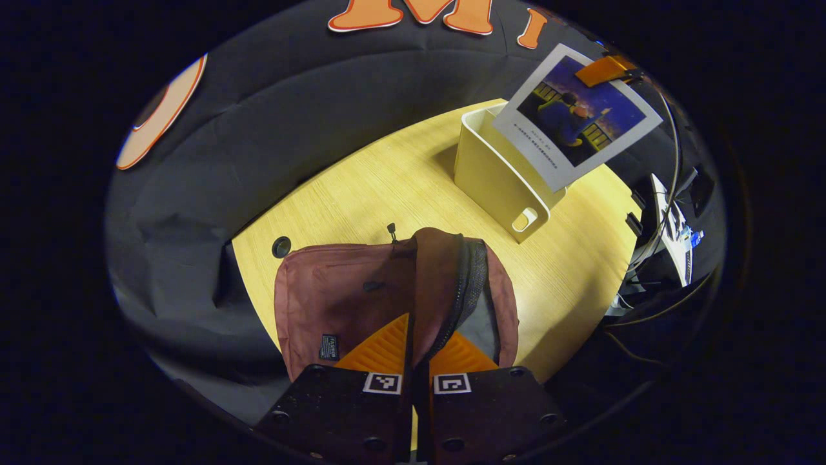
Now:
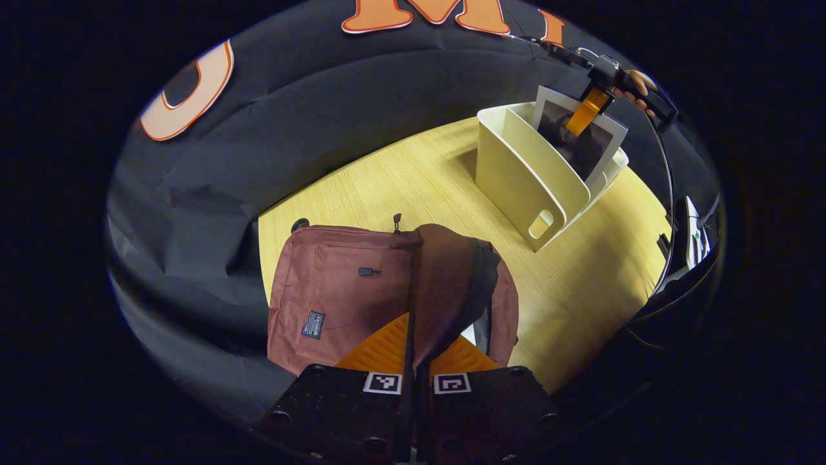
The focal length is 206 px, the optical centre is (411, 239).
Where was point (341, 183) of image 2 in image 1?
[316, 194]
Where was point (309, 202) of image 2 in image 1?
[285, 218]
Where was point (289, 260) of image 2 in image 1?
[286, 287]
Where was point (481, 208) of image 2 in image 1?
[464, 207]
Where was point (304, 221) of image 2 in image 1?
[284, 239]
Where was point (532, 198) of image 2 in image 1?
[514, 196]
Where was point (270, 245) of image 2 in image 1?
[251, 269]
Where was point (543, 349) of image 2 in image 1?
[542, 328]
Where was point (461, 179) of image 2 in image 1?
[440, 180]
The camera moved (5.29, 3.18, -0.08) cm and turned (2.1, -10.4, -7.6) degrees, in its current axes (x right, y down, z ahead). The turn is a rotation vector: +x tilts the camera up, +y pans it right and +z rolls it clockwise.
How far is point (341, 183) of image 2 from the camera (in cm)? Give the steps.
In image 1: (316, 194)
Lens distortion: too large to triangulate
Depth by eye: about 49.7 cm
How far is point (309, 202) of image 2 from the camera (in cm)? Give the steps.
In image 1: (285, 218)
Lens distortion: too large to triangulate
Depth by eye: about 49.0 cm
